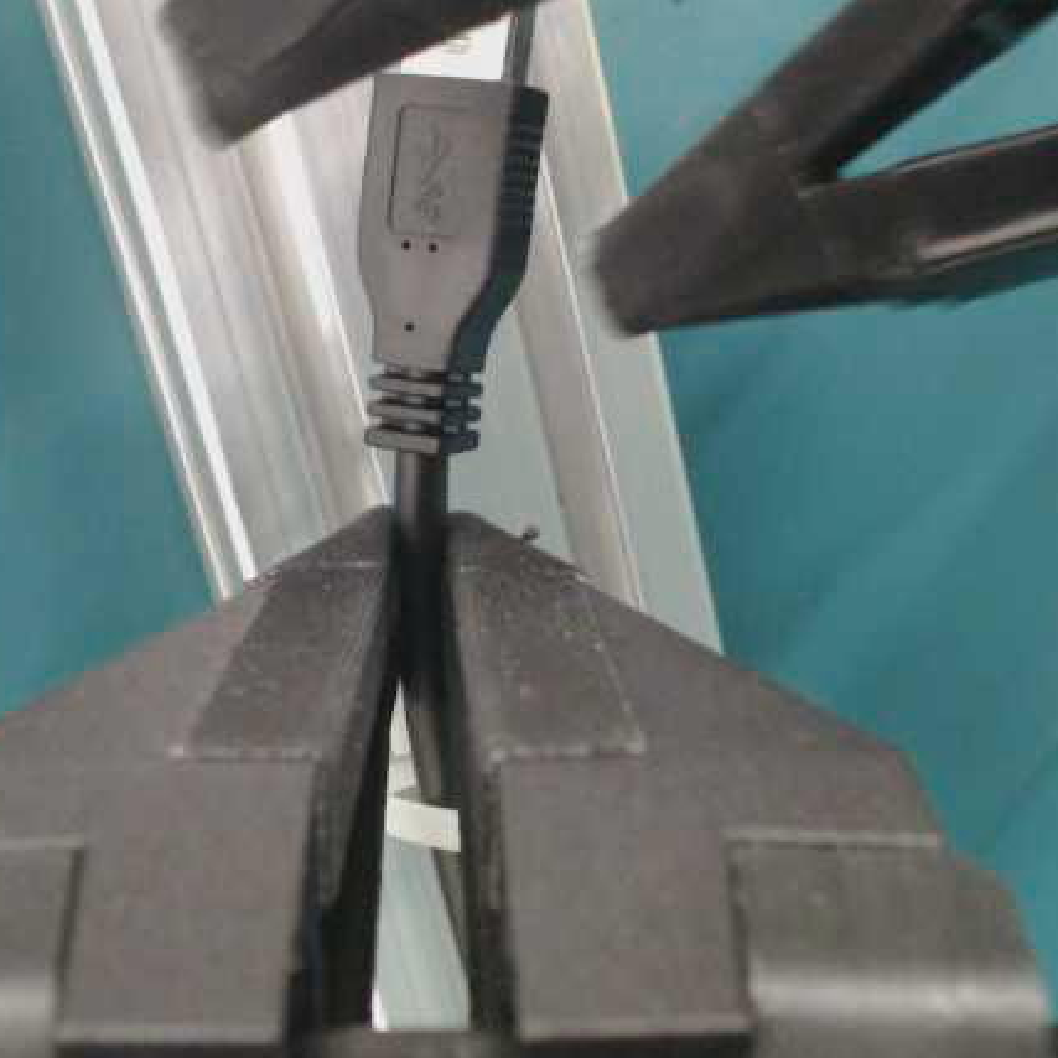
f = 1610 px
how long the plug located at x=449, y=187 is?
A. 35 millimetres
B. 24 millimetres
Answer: A
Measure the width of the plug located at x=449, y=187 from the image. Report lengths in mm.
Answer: 15 millimetres
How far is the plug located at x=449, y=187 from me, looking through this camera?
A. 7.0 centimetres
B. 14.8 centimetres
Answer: B
